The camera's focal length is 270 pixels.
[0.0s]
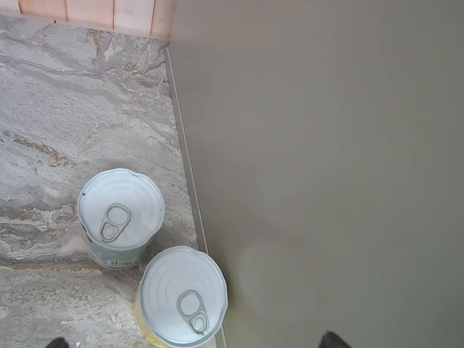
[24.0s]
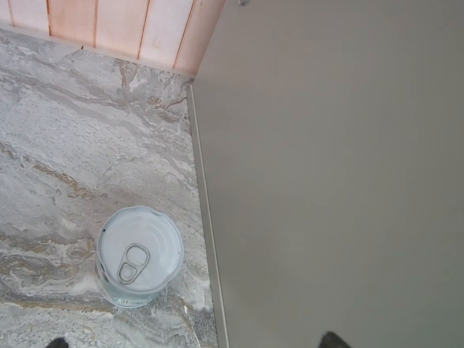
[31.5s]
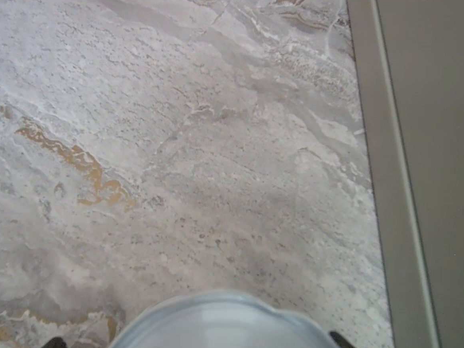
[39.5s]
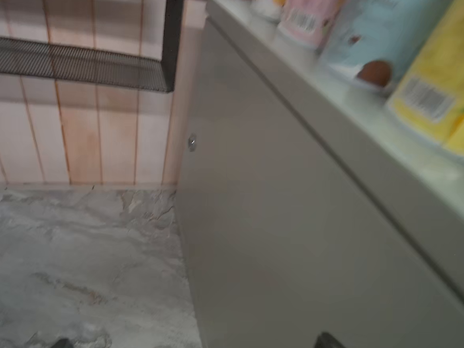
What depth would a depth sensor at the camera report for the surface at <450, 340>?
~10 cm

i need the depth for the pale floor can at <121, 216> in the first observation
~22 cm

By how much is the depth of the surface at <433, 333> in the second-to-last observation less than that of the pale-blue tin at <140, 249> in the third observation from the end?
10 cm

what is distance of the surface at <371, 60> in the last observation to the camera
~19 cm

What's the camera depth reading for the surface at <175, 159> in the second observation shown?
~37 cm

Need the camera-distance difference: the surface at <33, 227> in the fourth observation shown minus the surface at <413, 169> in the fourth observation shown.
~30 cm

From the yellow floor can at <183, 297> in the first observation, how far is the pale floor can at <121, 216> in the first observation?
~8 cm

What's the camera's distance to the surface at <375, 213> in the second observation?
~15 cm

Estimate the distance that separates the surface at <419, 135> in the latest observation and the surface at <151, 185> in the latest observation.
~51 cm

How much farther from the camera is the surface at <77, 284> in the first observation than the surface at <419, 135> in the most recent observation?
8 cm

